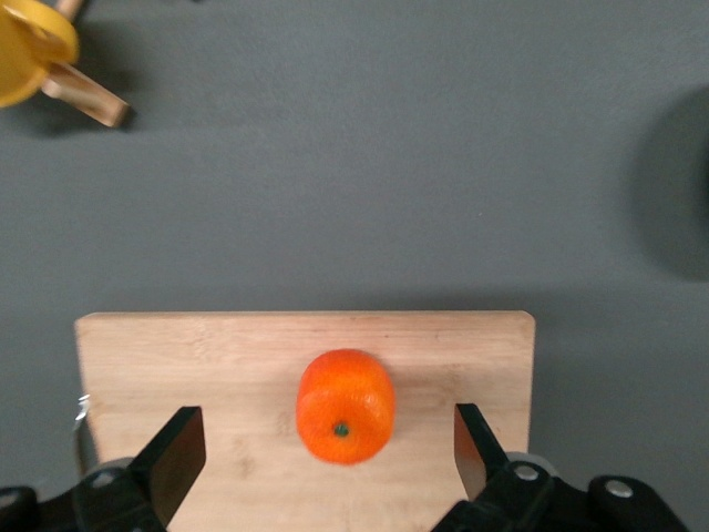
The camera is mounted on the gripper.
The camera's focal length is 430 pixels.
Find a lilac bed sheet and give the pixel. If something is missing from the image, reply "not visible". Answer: not visible
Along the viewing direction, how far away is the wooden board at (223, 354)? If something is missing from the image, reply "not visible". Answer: 0.313 m
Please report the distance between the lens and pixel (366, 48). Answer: 0.289 m
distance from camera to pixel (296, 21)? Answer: 0.287 m
